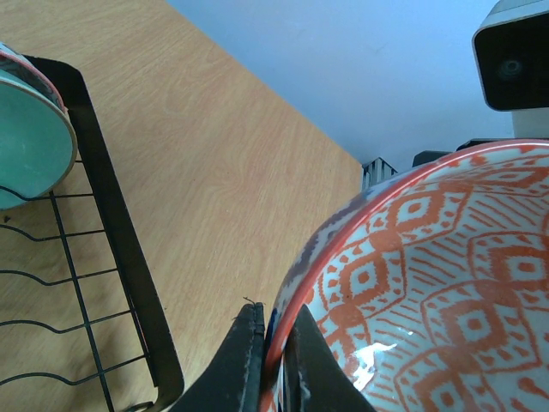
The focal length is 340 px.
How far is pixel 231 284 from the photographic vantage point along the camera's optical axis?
1.165 feet

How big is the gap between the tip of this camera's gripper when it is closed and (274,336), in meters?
0.023

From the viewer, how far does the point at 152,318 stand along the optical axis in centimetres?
24.2

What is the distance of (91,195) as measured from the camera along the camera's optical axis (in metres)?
0.295

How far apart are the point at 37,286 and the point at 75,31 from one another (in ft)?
1.023

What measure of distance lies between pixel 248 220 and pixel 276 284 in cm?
8.5

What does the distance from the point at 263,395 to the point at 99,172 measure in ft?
0.849

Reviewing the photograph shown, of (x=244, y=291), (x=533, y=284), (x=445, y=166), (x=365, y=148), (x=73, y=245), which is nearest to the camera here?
(x=445, y=166)

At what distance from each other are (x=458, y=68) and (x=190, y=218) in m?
0.500

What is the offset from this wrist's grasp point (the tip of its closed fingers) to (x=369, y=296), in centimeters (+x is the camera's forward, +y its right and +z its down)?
(3.2, 3.6, 0.1)

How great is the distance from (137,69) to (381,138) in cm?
46.3

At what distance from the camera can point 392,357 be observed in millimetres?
129

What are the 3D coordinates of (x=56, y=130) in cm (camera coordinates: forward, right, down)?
(23.1, -14.9, -5.1)

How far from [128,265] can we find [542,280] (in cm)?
25.3

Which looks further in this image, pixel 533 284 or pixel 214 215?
pixel 214 215

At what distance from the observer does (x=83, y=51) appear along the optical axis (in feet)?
1.285

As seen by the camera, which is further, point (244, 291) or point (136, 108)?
point (136, 108)

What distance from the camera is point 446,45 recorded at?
0.533 m

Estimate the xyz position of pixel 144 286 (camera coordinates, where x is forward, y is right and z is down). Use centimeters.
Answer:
(24.4, -9.3, 6.0)

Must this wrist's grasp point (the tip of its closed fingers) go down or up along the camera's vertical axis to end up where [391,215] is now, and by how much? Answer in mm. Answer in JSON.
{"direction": "up", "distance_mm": 30}

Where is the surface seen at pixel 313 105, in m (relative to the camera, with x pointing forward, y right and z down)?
(0.652, 0.081, -0.191)

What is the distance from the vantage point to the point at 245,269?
37.6cm

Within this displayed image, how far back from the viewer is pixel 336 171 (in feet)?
1.943

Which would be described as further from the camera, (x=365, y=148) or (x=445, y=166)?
(x=365, y=148)

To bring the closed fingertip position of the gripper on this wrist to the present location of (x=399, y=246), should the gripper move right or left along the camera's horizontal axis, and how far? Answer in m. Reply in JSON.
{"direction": "right", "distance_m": 0.047}

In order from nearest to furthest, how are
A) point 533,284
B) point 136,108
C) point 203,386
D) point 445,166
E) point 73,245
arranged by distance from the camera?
point 203,386
point 445,166
point 533,284
point 73,245
point 136,108

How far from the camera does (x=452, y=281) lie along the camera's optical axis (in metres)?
0.129
